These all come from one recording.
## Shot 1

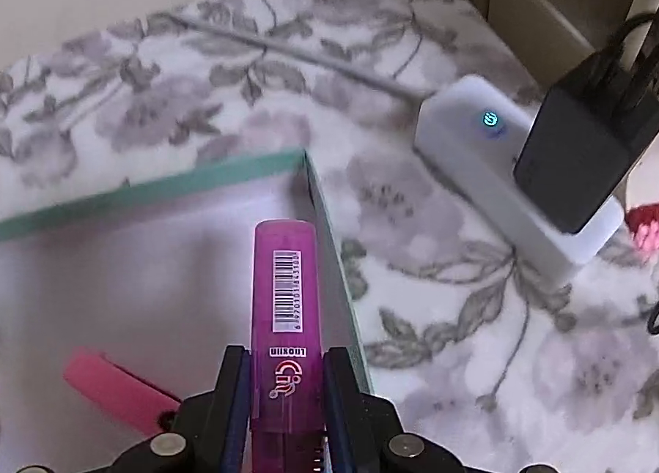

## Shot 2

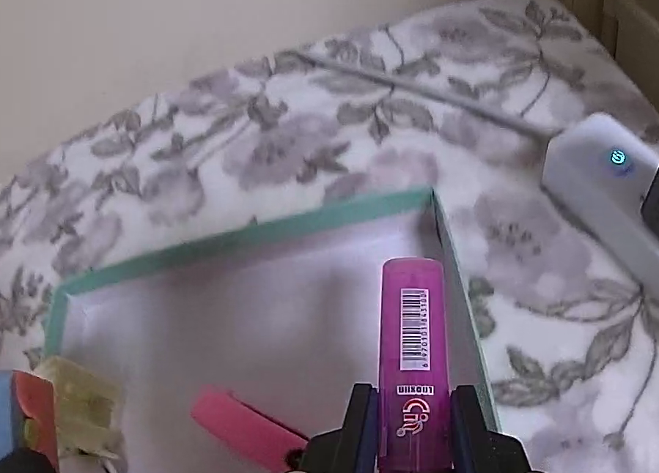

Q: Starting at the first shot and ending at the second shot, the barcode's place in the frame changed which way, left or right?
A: right
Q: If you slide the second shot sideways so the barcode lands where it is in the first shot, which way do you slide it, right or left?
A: left
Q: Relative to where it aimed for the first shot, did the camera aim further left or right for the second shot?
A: left
